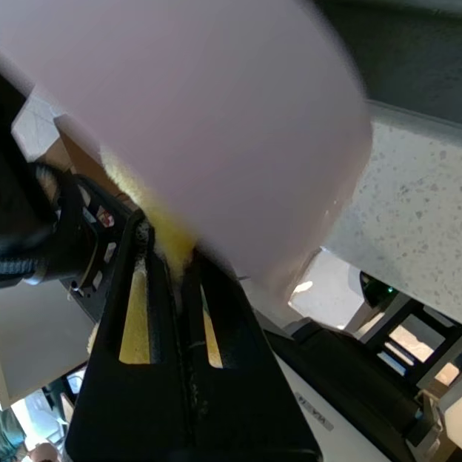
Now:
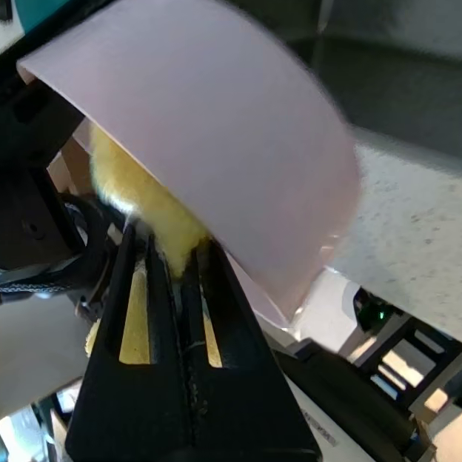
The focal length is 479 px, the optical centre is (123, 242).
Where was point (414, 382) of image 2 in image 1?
[423, 357]
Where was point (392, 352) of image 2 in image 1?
[400, 328]
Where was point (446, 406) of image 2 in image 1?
[457, 379]
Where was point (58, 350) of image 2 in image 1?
[66, 333]
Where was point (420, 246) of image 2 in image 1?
[411, 219]
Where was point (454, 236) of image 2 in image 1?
[447, 207]
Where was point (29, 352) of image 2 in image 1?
[38, 336]
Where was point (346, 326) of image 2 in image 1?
[353, 301]
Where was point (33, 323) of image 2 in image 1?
[41, 307]
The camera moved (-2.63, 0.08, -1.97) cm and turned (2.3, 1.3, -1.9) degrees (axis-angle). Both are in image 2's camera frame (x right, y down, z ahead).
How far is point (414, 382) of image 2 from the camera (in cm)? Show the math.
In image 1: (423, 357)
Lens distortion: small
Corrected for the turn = (423, 357) rotated by (-2.3, -1.3, 1.9) degrees = (407, 386)
Parallax in x = 407 - 414 = -7 px, too small to triangulate
Depth by eye ≈ 87.0 cm
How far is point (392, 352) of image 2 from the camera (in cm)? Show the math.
In image 1: (400, 328)
Lens distortion: small
Corrected for the turn = (400, 328) rotated by (-2.3, -1.3, 1.9) degrees = (385, 356)
Parallax in x = 385 - 392 = -7 px, too small to triangulate
Depth by eye ≈ 94.4 cm
